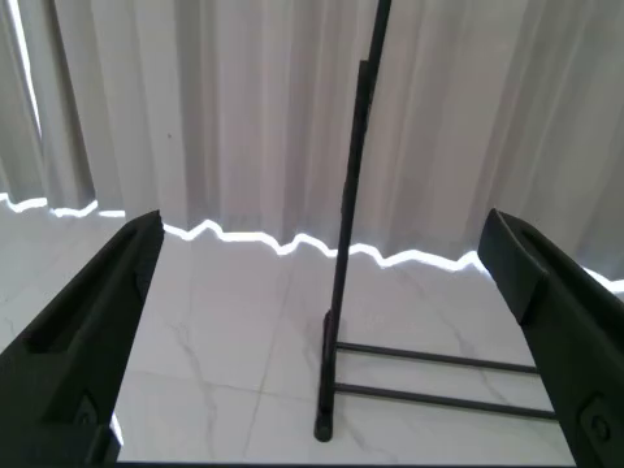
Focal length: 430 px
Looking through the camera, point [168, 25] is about 1.151 metres away.
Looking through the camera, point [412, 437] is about 0.956 metres away.
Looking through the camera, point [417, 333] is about 1.243 metres away.
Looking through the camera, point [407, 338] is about 1.219 metres away.
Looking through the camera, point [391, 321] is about 1.267 metres away.
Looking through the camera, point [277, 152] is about 1.306 metres away.
